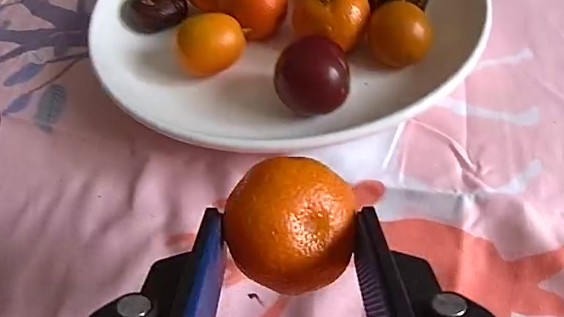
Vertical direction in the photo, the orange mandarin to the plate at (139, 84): up.
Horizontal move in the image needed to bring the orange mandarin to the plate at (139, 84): left.
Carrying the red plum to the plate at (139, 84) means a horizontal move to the left in the frame.
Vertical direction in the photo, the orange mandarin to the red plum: up.
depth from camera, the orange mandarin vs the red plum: closer
